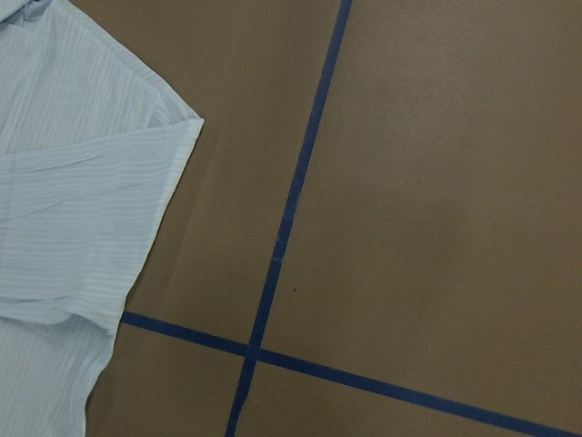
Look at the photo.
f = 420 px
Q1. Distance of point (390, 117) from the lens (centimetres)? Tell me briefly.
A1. Approximately 36.5cm.

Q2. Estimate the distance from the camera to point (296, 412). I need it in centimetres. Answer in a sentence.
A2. Its depth is about 33.3cm.

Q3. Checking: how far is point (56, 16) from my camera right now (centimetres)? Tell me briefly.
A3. 40.0cm from the camera.

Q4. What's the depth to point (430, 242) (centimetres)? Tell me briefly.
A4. Maybe 34.6cm.

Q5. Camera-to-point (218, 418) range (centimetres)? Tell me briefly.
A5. 33.6cm, roughly.

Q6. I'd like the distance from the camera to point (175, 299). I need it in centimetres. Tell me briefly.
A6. Around 35.3cm.

